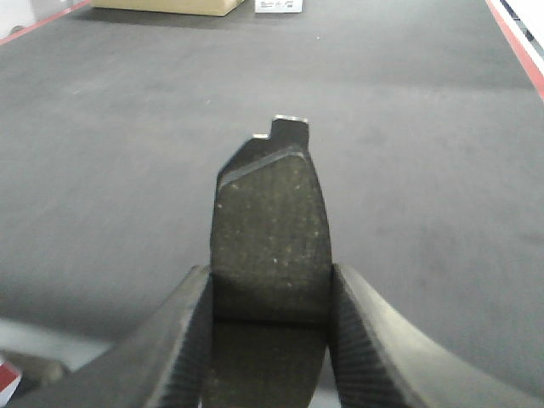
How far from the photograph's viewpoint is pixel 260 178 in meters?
0.12

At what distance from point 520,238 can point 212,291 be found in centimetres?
47.2

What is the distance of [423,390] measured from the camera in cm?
6.7

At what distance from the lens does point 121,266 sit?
1.578 feet

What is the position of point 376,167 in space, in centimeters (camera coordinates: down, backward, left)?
(-3.2, -60.5, -15.2)

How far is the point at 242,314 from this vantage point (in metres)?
0.12

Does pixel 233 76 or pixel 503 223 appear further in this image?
pixel 233 76

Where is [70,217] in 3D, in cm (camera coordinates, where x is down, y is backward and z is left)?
(3.5, -55.1, 26.1)

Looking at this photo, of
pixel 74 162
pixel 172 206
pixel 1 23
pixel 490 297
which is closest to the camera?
pixel 490 297

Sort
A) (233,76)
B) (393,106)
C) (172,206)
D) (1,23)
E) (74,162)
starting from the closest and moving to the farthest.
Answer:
(172,206)
(74,162)
(393,106)
(233,76)
(1,23)

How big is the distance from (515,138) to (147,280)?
0.57 meters

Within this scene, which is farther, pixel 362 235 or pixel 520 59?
pixel 520 59

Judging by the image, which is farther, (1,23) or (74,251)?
(1,23)

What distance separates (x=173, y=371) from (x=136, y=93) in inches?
32.71

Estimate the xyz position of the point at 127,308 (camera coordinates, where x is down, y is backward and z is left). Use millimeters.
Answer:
(123, -439, 150)

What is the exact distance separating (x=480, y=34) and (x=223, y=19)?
0.68 meters

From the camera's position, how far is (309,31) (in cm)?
110.0

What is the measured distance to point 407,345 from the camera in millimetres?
84

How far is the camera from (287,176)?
0.397 ft

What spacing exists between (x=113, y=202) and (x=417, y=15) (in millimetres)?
987

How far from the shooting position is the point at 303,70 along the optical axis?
89.8 cm

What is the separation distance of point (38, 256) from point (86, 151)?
22.2cm

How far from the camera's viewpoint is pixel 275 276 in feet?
0.40
